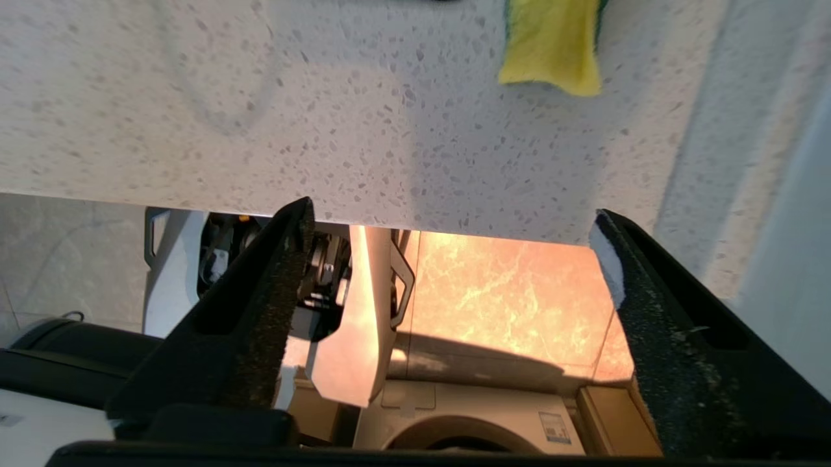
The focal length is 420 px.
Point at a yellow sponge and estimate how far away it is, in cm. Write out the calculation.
Location: (552, 24)
Endpoints: (506, 48), (595, 48)
Apparent span = 595 - 506 = 89 px
Real span ~ 3.5 cm
Distance = focal length * real span / apparent span = 420 * 3.5 / 89 = 16.5 cm
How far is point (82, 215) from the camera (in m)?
1.086
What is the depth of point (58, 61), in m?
0.183
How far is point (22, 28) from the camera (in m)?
0.178
